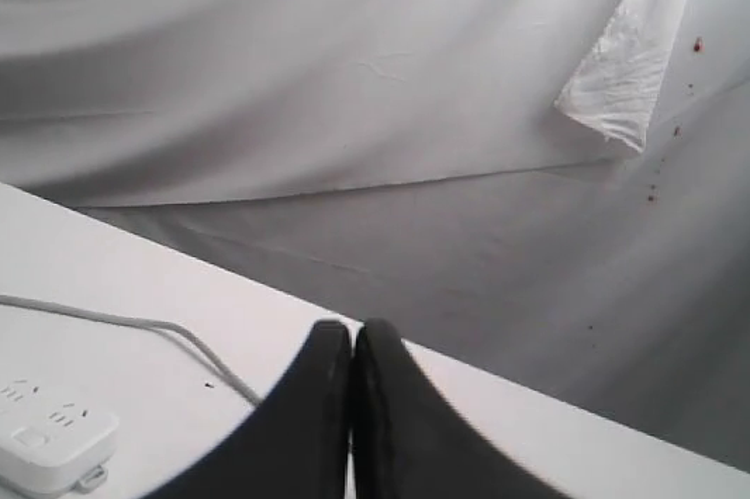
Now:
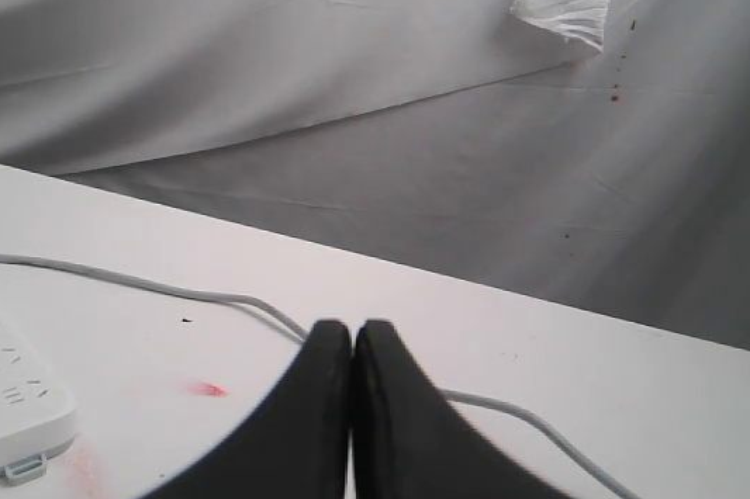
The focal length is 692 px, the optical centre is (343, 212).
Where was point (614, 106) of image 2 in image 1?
[649, 206]
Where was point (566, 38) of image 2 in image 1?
[607, 137]
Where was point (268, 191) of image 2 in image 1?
[295, 248]
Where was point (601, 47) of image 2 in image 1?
[642, 149]
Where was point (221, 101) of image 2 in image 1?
[262, 156]
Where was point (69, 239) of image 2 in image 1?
[105, 290]
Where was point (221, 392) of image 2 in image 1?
hidden
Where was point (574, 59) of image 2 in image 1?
[613, 158]
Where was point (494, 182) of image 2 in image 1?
[521, 267]
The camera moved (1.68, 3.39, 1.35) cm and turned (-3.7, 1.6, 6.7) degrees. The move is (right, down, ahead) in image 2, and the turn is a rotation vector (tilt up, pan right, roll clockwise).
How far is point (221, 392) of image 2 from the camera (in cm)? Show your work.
Match in image 1: hidden, so can't triangulate
Depth by eye ≈ 47.9 cm
